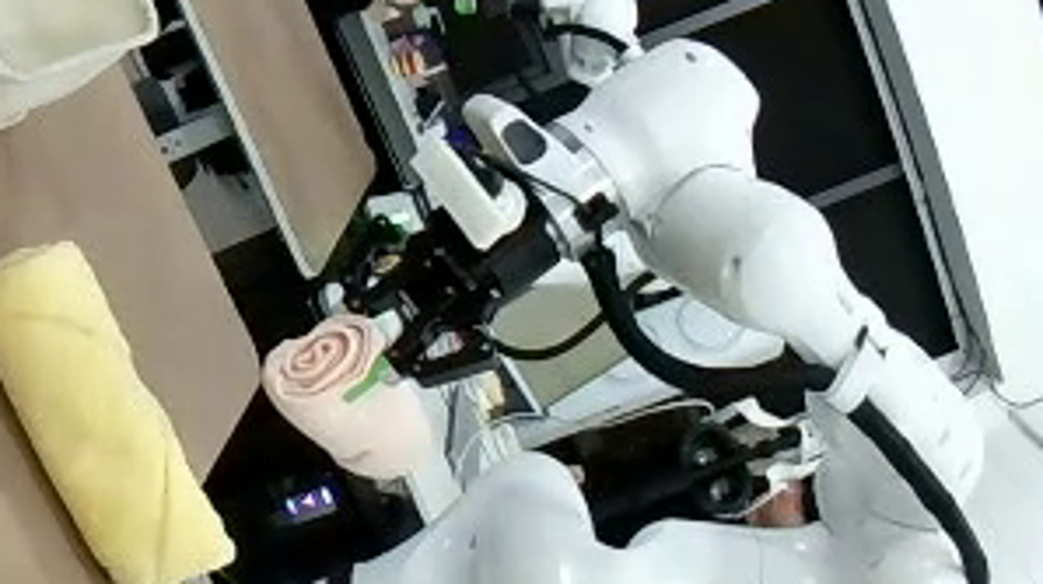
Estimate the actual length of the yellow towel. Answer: 0.214 m.
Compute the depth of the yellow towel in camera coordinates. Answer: 0.715 m.
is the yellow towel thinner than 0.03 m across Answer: Nope.
